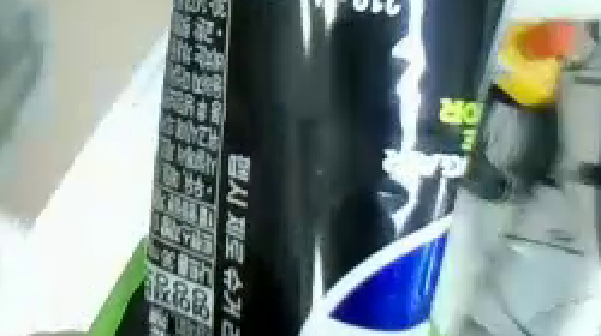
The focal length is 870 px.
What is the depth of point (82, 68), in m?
0.46
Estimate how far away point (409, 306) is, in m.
0.11
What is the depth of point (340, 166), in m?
0.10
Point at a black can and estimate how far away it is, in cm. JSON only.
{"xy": [335, 27], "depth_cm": 10.3}
